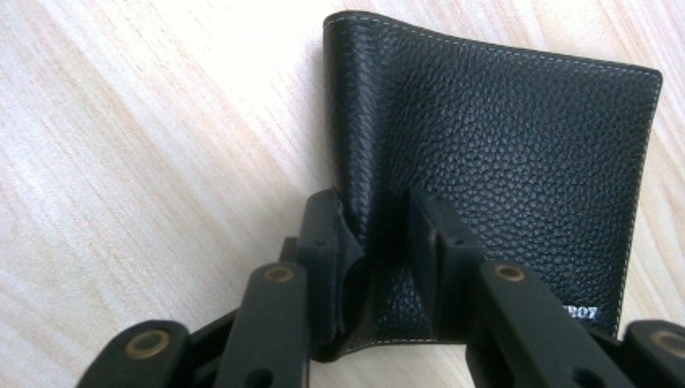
[INFO] depth to the wallet seen at (517,152): 9.4 cm
[INFO] distance camera to the spot at pixel (582,304): 10.2 cm
[INFO] distance between the wallet seen at (517,152) and the spot at pixel (635,183): 4.0 cm
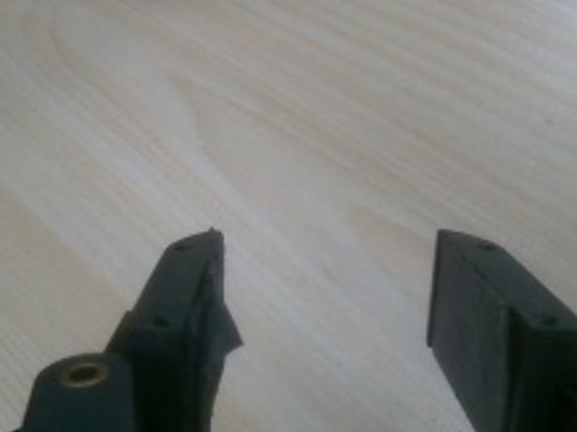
[INFO] depth to the spot at pixel (32,227): 18.1 cm
[INFO] distance camera to the spot at pixel (277,409): 14.6 cm
[INFO] distance between the spot at pixel (32,227) and the spot at pixel (243,196): 6.9 cm
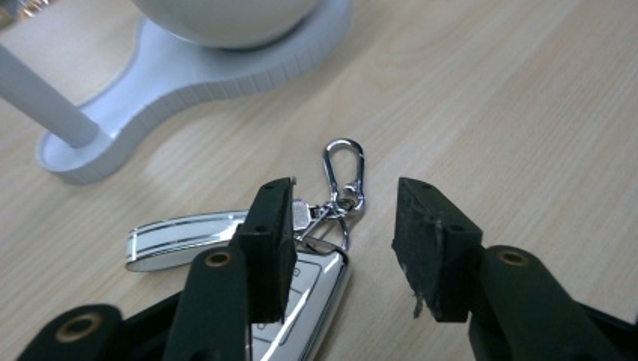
[INFO] depth to the carabiner seen at (343,170): 16.8 cm
[INFO] distance camera to the silver tag seen at (181,238): 14.9 cm
[INFO] distance between the spot at pixel (279,23) and the silver tag seen at (181,238): 12.7 cm
